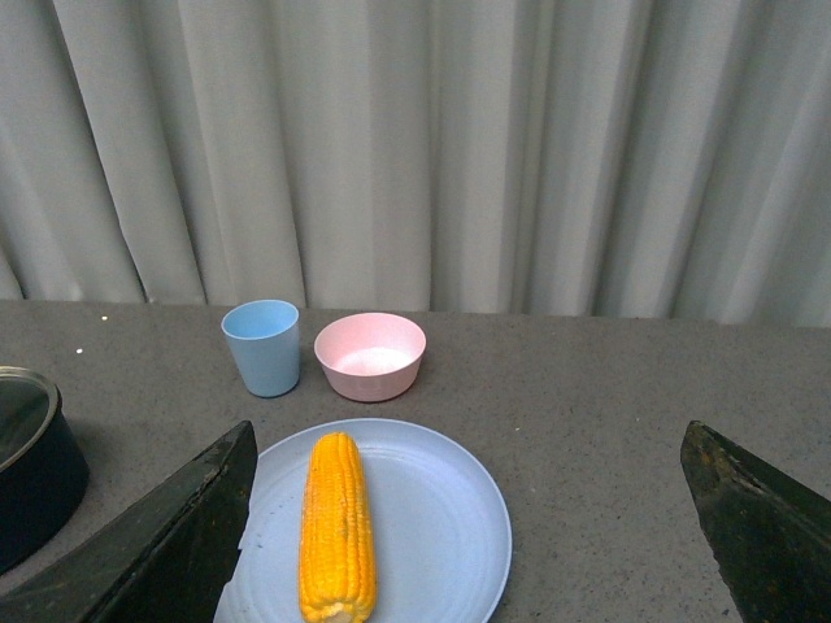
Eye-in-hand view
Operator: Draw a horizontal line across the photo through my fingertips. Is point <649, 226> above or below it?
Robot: above
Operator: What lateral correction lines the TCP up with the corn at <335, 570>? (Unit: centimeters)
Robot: left 5.9 centimeters
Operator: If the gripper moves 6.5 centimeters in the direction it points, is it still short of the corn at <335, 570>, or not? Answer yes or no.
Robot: yes
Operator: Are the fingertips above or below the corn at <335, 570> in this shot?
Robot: above
